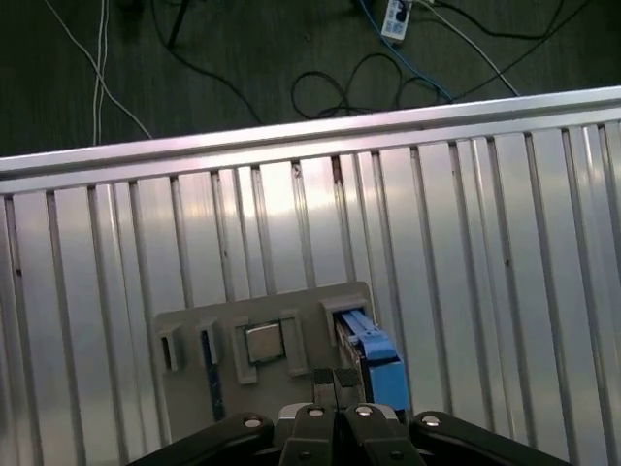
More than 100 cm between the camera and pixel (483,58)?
yes
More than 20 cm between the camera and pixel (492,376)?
yes
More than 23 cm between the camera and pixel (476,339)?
yes
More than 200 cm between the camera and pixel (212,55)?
no
